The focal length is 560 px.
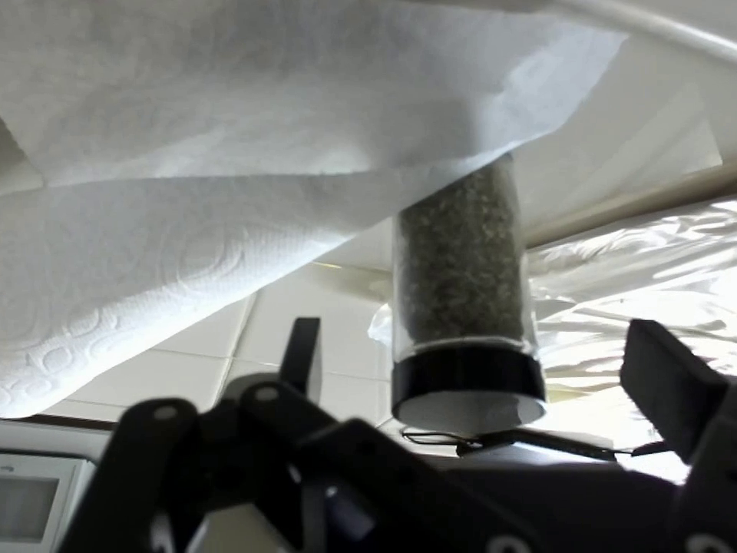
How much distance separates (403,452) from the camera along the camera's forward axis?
0.090m

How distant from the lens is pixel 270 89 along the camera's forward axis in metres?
0.170

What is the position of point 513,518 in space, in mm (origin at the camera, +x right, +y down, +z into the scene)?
(19, 32, 74)

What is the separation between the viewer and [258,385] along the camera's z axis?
4.56 inches

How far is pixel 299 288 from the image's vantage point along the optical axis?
0.292 m

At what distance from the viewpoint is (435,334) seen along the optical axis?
6.06 inches

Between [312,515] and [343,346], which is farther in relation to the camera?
[343,346]

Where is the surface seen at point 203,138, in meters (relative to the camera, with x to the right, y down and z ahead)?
(-0.056, -0.047, 0.191)

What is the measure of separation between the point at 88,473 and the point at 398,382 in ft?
6.064

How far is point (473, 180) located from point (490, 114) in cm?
2.5

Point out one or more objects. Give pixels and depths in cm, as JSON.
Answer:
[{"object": "spice bottle", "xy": [462, 265], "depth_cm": 16.2}, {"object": "loose paper towel sheet", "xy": [178, 230], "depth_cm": 16.8}]

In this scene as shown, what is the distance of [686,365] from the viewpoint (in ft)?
0.426

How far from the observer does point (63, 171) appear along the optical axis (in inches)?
7.61

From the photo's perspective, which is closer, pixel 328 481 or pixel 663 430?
pixel 328 481

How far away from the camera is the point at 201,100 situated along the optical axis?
176mm

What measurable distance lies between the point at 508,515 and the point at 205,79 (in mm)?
146

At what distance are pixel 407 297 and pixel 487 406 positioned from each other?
0.038 metres

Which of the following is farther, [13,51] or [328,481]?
[13,51]
